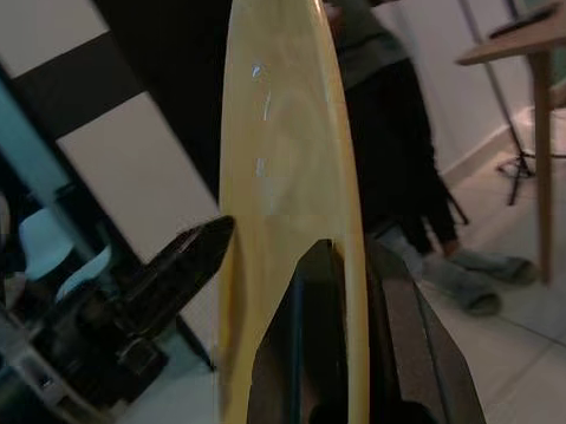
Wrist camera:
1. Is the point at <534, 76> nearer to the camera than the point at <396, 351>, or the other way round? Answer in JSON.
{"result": "point at <396, 351>"}
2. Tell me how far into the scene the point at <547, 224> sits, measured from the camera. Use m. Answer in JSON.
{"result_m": 1.042}
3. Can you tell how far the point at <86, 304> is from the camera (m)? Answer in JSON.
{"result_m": 0.217}
